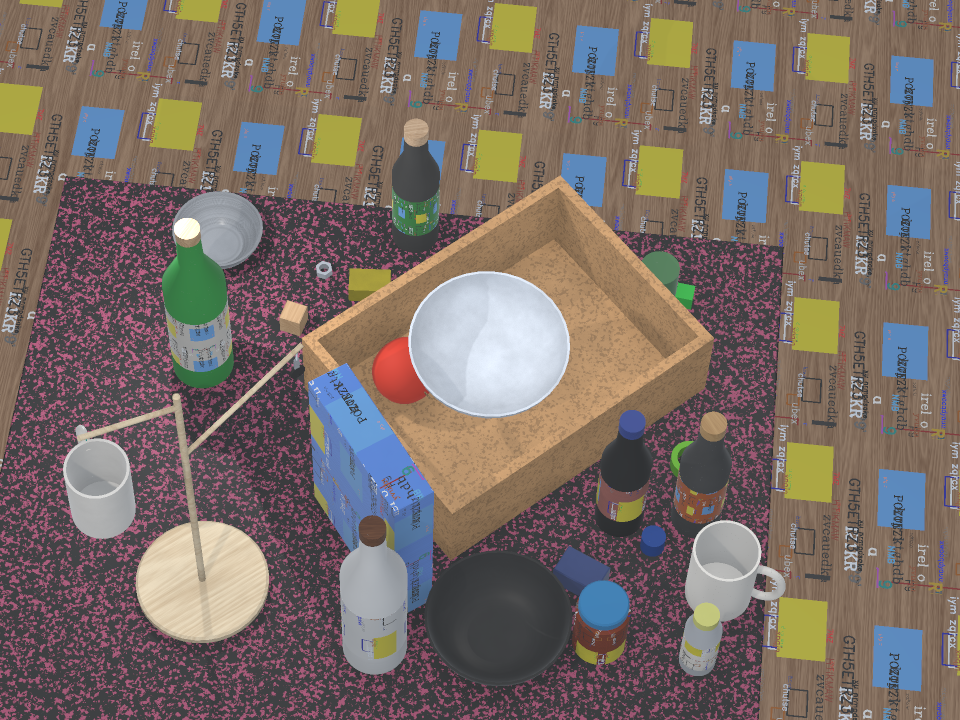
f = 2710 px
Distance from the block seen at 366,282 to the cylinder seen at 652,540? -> Approx. 1.7 feet.
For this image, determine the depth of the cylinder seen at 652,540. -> Approx. 10.7 feet.
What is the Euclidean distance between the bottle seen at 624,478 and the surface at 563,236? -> Approx. 1.4 feet.
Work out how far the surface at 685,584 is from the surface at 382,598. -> Approx. 1.4 feet.
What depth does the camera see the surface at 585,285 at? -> Approx. 11.4 feet.
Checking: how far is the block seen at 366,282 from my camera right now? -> Approx. 11.3 feet.
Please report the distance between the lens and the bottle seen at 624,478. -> Approx. 10.4 feet.
